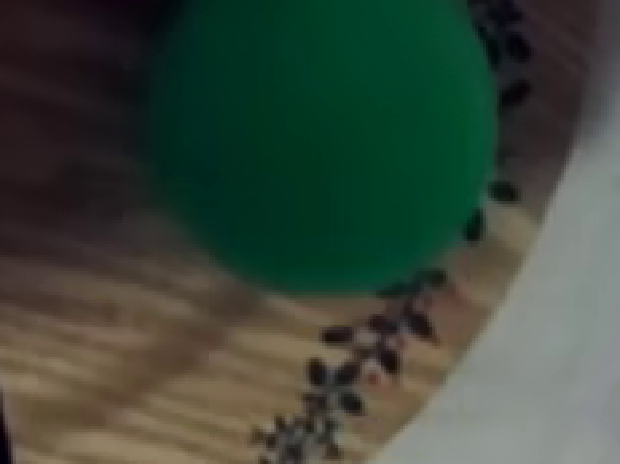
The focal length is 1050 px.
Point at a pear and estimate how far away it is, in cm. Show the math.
Location: (318, 84)
Edge pixels: (177, 5), (494, 143)
Size in pixels = √((494 − 177)² + (143 − 5)²) = 346 px
Physical size ≈ 6.1 cm
Depth = focal length × physical size ÷ size in pixels = 1050 × 6.1 ÷ 346 = 18.5 cm
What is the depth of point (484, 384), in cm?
25.6
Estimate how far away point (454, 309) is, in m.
0.24
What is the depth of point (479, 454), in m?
0.26
